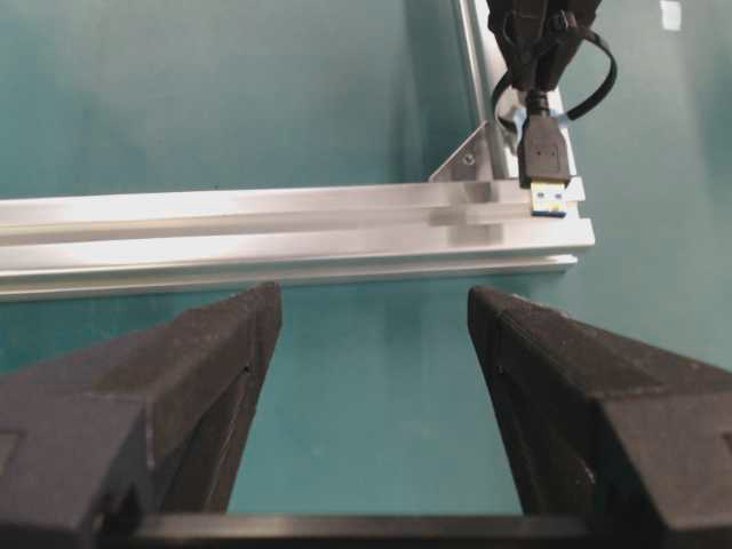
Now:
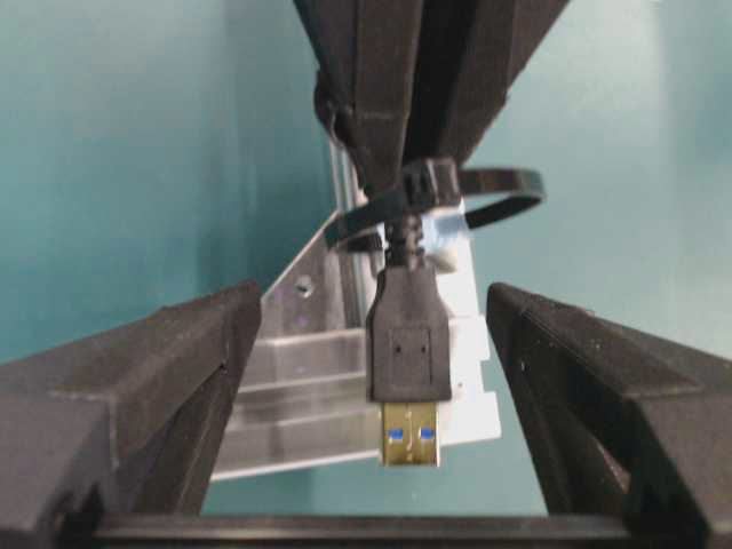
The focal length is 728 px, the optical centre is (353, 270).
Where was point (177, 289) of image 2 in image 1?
[379, 181]
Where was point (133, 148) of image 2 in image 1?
[351, 100]
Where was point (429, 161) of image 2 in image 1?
[562, 11]
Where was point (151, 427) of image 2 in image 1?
on the gripper
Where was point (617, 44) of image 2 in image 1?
[652, 56]
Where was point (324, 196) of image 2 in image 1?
[468, 133]
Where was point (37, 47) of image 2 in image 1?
[294, 44]
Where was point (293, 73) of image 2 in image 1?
[447, 64]
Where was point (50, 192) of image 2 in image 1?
[302, 122]
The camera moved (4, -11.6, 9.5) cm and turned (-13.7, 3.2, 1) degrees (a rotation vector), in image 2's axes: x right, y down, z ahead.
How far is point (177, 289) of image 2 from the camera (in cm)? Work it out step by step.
Match in image 1: (379, 181)
Lens distortion: small
Corrected for the turn = (379, 181) rotated by (13.7, -3.2, -1) degrees = (335, -5)
Parallax in y = -5 - 289 = -294 px
Pixels from centre = -5 - 270 = -275 px
Depth = (focal length * move down - pixels from centre * move ahead) / parallax = (728 * (-11.6) - (-275) * 9.5) / (-294) = (-8444.8 - (-2612.5)) / (-294) = -5832.3 / (-294) = 19.8 cm
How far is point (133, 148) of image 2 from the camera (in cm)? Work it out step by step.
Match in image 1: (351, 100)
Lens distortion: small
Corrected for the turn = (351, 100) rotated by (13.7, -3.2, -1) degrees = (303, -99)
Parallax in y = -99 - 148 = -247 px
Pixels from centre = -99 - 270 = -369 px
Depth = (focal length * move down - pixels from centre * move ahead) / parallax = (728 * (-11.6) - (-369) * 9.5) / (-247) = (-8444.8 - (-3505.5)) / (-247) = -4939.3 / (-247) = 20.0 cm
